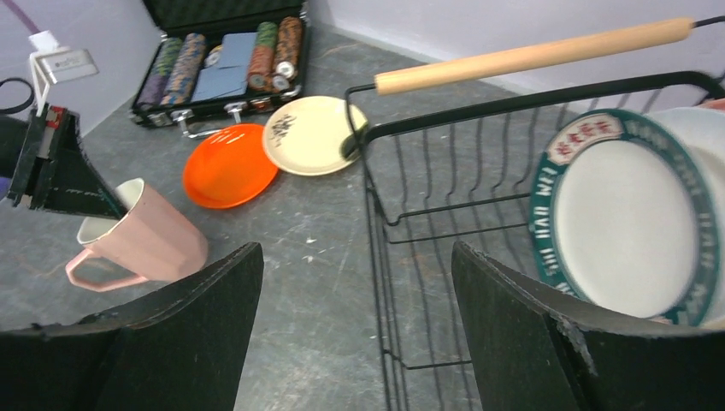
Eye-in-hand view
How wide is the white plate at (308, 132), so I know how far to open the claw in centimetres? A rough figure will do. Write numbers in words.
Thirteen centimetres

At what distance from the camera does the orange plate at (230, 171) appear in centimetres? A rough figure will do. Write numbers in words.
Fifty-four centimetres

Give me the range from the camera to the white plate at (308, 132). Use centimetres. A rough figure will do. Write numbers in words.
Fifty-five centimetres

